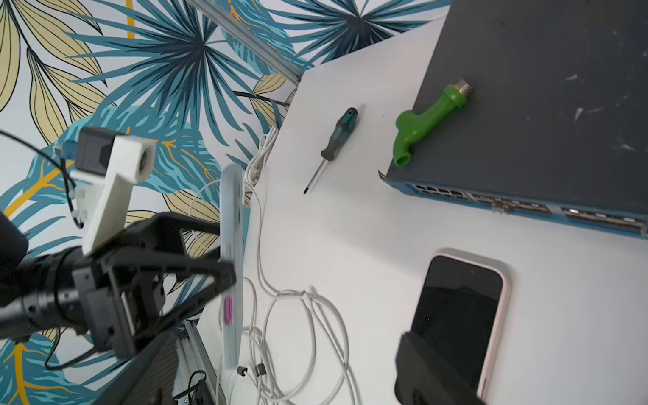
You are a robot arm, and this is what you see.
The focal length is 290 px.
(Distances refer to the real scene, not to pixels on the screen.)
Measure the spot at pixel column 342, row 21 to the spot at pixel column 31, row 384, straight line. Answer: 100.5 centimeters
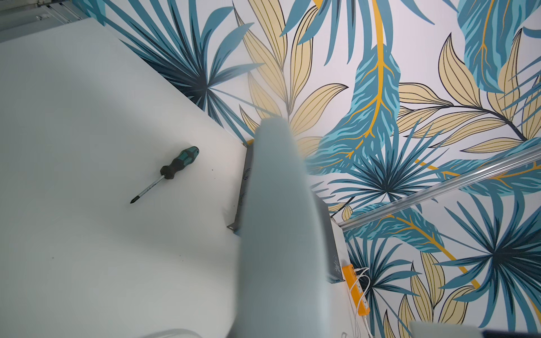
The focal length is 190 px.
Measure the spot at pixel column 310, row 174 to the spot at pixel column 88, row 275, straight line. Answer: 65.9 centimeters
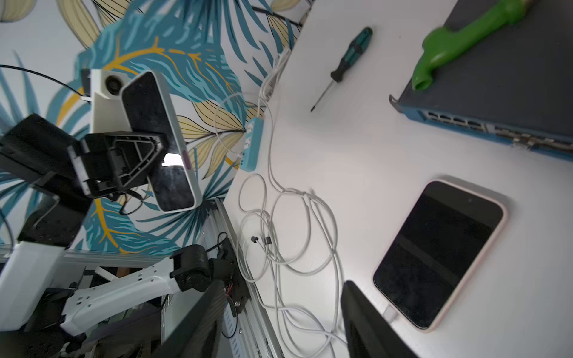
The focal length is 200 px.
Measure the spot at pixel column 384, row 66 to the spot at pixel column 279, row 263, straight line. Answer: 39.1 centimeters
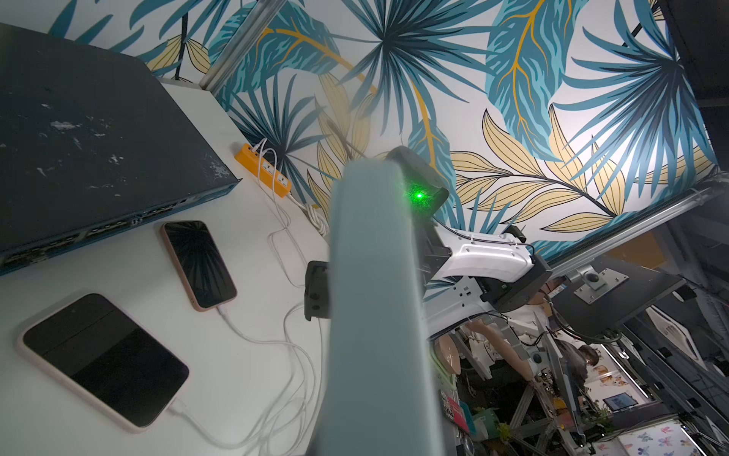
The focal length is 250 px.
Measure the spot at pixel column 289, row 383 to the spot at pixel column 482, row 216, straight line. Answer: 63.7 centimeters
